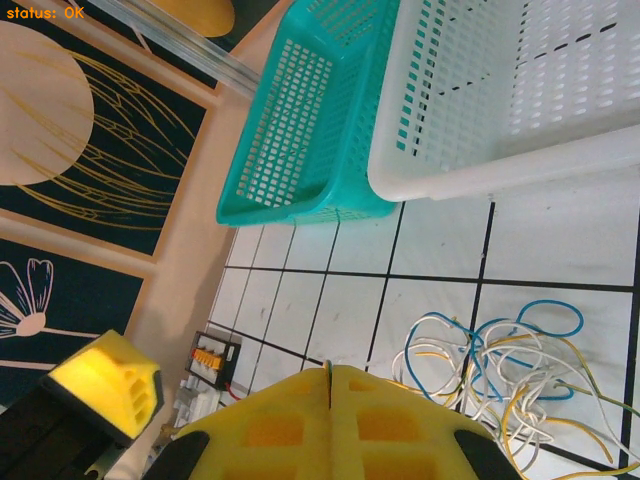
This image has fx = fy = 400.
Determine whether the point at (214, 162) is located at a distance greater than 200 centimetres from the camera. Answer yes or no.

no

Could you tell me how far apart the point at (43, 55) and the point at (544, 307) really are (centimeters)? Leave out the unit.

77.7

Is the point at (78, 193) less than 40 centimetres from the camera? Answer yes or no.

no

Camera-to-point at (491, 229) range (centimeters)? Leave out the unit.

31.3

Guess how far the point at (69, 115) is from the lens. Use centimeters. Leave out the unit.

64.7

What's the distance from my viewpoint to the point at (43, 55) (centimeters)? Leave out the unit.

62.7

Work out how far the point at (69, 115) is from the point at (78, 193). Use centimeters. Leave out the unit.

12.9

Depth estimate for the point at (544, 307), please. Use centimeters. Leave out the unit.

26.2

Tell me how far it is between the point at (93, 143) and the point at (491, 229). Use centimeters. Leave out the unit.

65.0

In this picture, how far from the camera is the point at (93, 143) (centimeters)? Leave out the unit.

66.7

